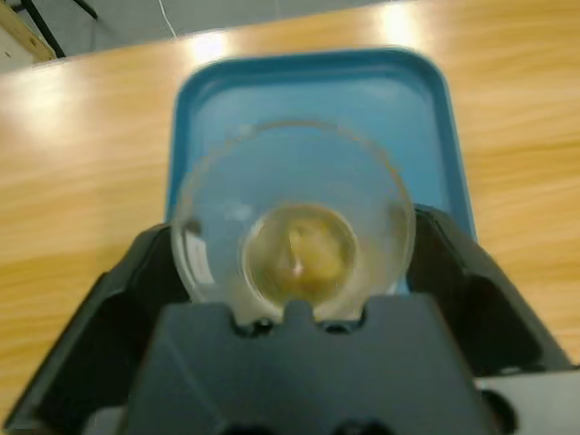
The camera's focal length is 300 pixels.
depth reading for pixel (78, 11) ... 137 cm
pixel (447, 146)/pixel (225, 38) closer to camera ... Pixel (447, 146)
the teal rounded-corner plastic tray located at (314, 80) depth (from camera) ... 21 cm
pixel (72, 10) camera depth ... 138 cm
